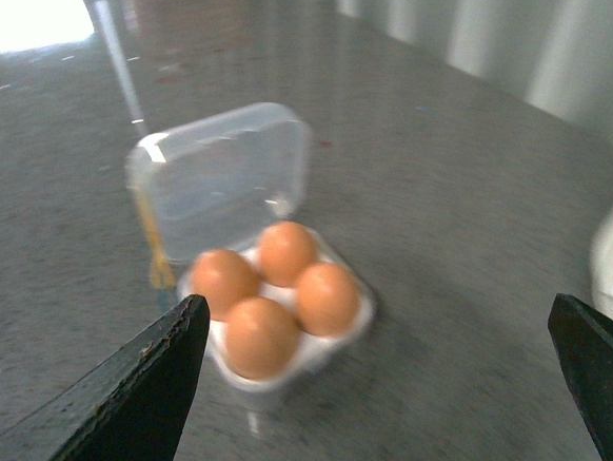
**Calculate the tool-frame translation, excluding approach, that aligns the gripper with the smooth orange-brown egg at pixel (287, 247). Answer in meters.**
Shift 0.041 m to the left and 0.083 m down.

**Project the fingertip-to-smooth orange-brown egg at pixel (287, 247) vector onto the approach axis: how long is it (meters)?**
Looks like 0.144 m.

